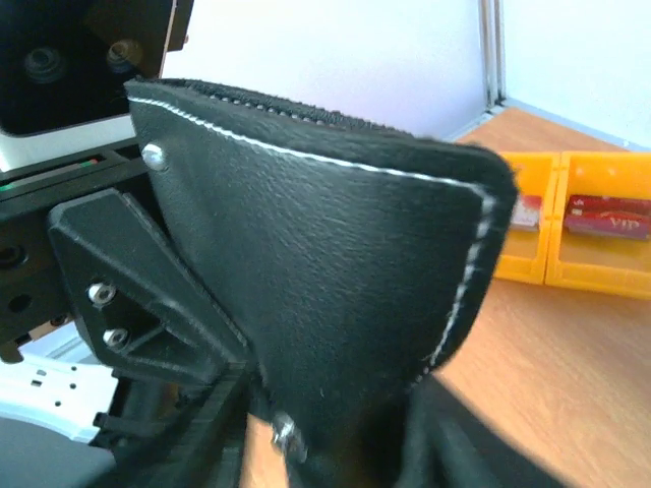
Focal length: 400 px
Question: Range to the bins at pixel (x=570, y=275)? A rough figure will do. Say it as you would aloud.
Answer: forty-four centimetres

Question: Range to the card holder at pixel (x=326, y=264)? A rough figure will do. Say it as you would aloud.
Answer: six centimetres

Question: Range to point (x=217, y=134)? A rough figure will do. Say it as you would aloud.
Answer: seven centimetres

Question: Range to point (x=82, y=261)? A rough figure will do. Say it as you would aloud.
Answer: eleven centimetres

Question: Range to point (x=347, y=73)? A rough figure will do. Say it as you would aloud.
Answer: sixty-five centimetres

Question: Range to point (x=109, y=187)? A rough figure will do. Say it as you would aloud.
Answer: twelve centimetres

